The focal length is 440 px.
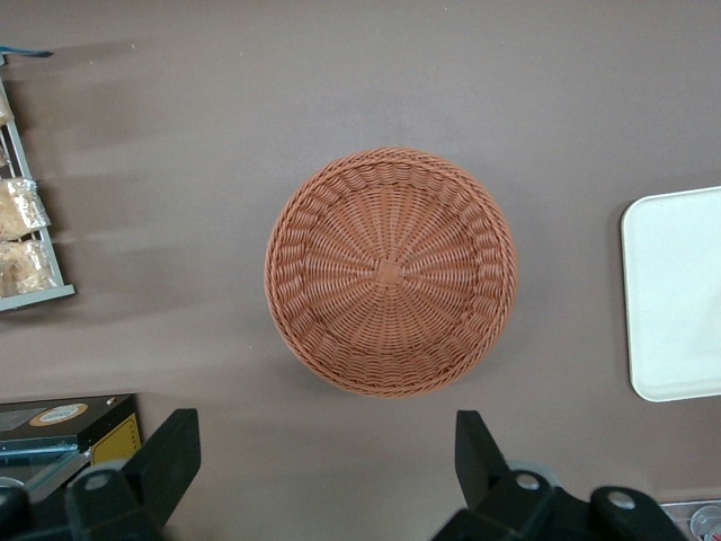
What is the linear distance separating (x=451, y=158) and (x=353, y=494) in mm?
471

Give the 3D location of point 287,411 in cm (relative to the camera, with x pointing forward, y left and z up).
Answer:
(59.5, 10.3, -18.5)

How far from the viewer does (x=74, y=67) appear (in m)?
0.543

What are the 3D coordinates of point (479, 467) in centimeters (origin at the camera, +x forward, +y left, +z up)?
(11.5, -3.1, -5.1)

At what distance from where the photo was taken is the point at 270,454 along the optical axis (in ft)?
1.983

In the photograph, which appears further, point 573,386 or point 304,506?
point 304,506

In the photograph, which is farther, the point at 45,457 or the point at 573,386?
the point at 573,386

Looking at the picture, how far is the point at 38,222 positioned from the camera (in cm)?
53.4

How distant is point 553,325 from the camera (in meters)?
0.563

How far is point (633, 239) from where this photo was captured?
0.542 meters

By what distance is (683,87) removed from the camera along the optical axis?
51.8cm

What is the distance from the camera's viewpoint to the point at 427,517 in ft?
1.993

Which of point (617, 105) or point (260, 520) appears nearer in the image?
point (617, 105)

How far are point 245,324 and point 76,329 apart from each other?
0.768 feet

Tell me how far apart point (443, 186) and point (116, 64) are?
432 millimetres

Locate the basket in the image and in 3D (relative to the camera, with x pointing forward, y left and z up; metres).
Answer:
[389,271], at (0.546, -0.032, 0.007)

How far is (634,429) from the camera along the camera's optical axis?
1.897 feet

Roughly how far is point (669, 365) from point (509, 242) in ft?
0.944
